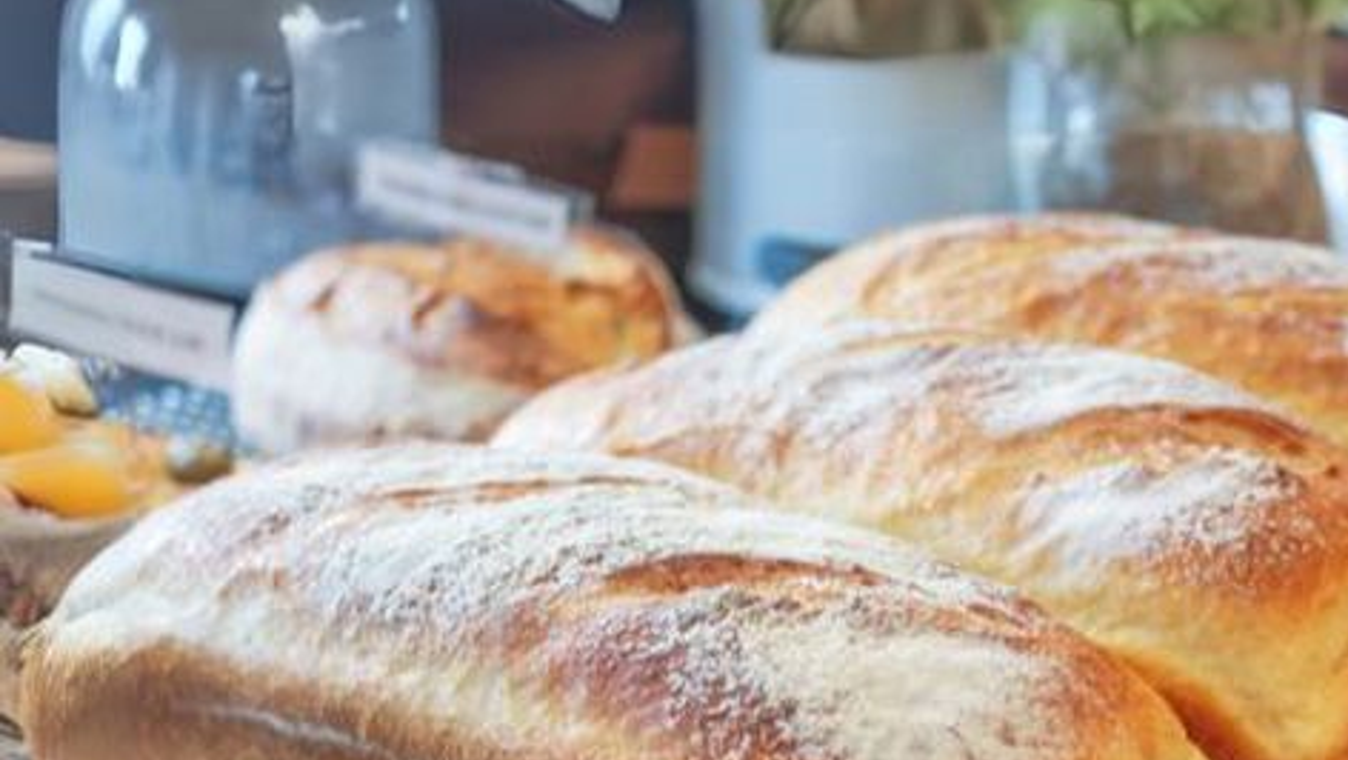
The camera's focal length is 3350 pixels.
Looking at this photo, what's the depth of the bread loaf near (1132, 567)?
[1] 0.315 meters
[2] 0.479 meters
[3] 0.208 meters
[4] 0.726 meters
4

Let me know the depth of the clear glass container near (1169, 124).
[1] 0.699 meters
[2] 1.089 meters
2

